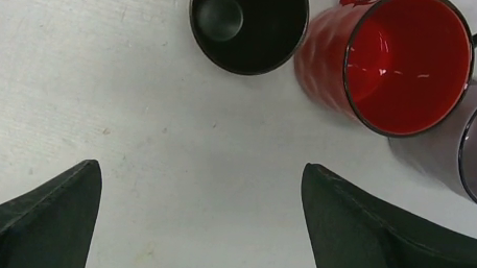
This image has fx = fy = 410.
In the camera image, which way should you not move to go from the red mug at [385, 58] toward the black mug at [248, 1], right or left?
right
Ranking the objects by how close they appear to the image's bottom edge, closest first, does the black mug at [248, 1] rank above the red mug at [385, 58]?
no
Viewing this photo on a small screen that starts at the top and scrolls down, which of the black mug at [248, 1] or the red mug at [385, 58] comes into view last?
the red mug
If the black mug at [248, 1] and the red mug at [385, 58] swapped places, which one would move rightward in the picture, the red mug at [385, 58] or the black mug at [248, 1]?
the black mug
